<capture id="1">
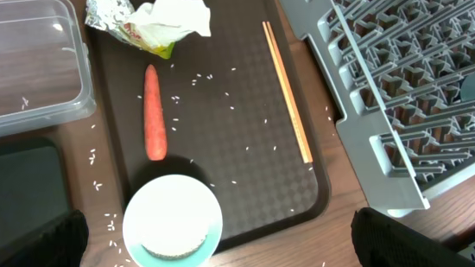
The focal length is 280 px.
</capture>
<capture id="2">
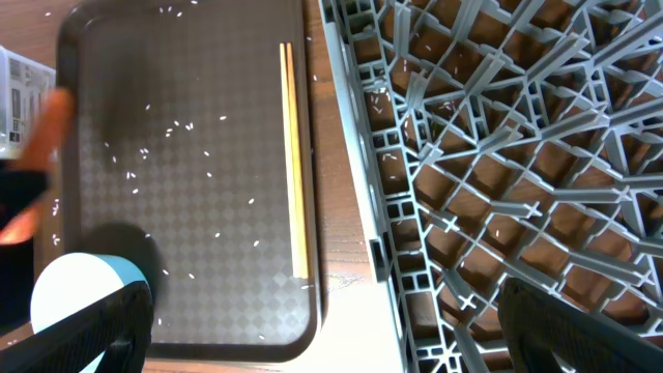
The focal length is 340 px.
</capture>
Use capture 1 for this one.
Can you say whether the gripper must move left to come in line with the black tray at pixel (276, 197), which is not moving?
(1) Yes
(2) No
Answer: (2)
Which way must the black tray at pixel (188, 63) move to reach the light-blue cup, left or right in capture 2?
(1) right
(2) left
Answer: (2)
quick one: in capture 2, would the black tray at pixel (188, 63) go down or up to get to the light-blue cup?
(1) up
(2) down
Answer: (2)
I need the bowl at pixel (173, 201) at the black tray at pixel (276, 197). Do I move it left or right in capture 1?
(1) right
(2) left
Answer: (1)
